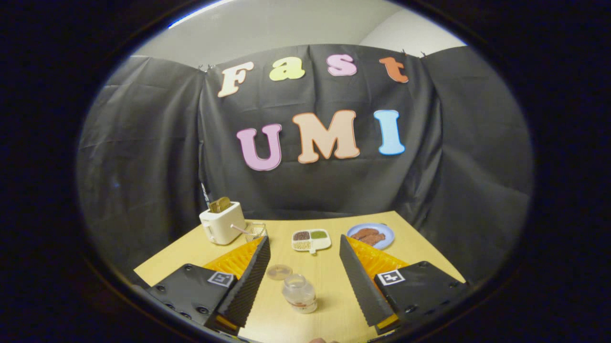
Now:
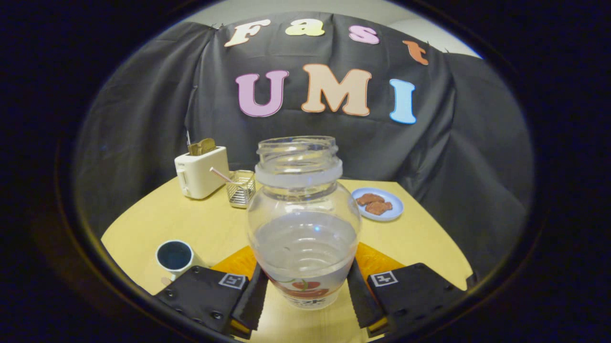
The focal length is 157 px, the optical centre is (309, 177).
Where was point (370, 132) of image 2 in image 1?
[363, 170]
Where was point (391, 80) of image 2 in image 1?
[374, 112]
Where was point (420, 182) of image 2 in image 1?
[418, 205]
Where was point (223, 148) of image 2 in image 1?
[237, 204]
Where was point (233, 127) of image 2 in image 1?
[243, 181]
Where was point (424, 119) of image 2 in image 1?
[413, 143]
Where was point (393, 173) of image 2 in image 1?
[389, 204]
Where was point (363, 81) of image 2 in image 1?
[348, 122]
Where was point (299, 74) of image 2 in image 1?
[290, 126]
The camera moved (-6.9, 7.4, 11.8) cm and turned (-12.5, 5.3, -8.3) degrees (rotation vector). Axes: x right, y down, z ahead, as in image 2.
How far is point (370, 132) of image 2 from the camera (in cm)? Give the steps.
In image 1: (363, 170)
Lens distortion: too large to triangulate
Estimated depth ~ 72.7 cm
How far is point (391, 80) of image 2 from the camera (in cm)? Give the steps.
In image 1: (374, 112)
Lens distortion: too large to triangulate
Estimated depth ~ 59.1 cm
